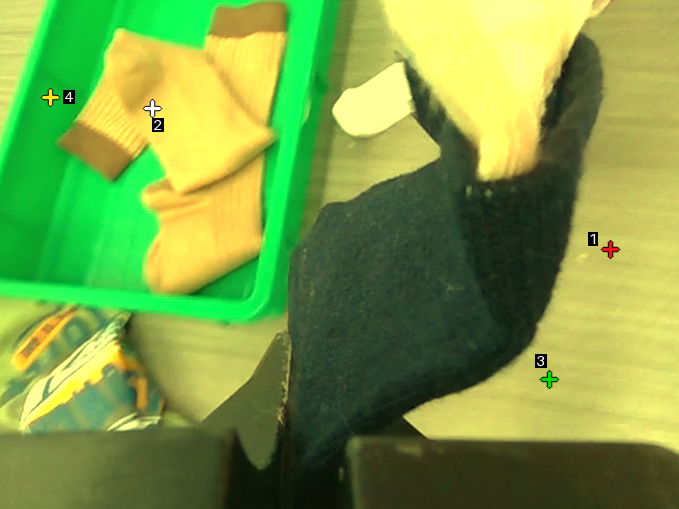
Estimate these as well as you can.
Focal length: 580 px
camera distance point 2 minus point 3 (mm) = 93
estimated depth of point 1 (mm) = 351
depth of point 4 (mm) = 465
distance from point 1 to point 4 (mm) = 435
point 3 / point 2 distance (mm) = 332
